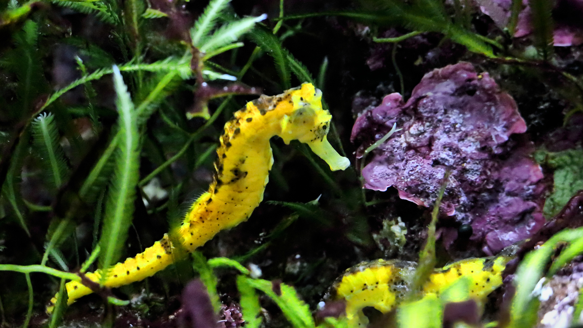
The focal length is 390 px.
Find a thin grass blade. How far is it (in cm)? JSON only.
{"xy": [122, 179], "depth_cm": 9.7}
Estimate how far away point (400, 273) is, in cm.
13.0
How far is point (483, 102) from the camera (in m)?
0.14
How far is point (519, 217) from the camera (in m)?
0.13
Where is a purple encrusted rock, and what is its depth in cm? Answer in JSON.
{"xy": [461, 148], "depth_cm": 13.2}
